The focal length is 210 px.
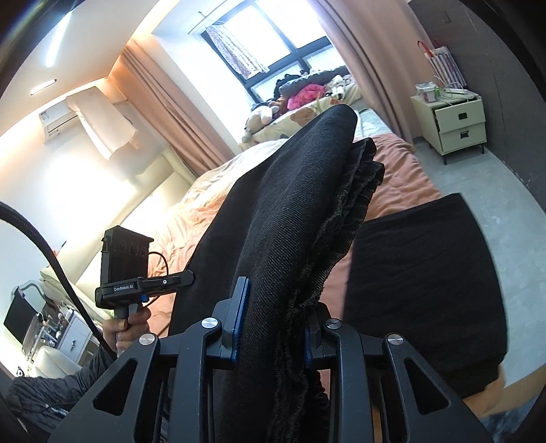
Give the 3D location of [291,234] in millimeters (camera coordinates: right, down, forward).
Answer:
(10, 4, 92)

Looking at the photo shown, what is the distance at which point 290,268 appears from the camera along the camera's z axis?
0.087 metres

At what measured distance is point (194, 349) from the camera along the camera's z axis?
6.1 cm

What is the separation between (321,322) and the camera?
0.266 feet

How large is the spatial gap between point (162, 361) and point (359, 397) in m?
0.067

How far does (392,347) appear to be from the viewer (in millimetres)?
58

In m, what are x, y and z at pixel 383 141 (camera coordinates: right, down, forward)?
(0.307, -0.229, 0.481)

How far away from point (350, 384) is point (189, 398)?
0.153 feet

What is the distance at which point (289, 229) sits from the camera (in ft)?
0.305

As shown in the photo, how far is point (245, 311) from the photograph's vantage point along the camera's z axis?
86 millimetres

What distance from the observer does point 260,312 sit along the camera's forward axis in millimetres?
82

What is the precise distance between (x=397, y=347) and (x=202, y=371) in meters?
0.067

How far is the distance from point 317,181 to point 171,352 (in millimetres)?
98

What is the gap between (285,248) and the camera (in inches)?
3.55

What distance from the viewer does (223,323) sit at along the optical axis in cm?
8.0

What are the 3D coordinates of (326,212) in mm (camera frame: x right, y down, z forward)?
(28, -7, 100)

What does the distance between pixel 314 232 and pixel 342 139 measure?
63 millimetres
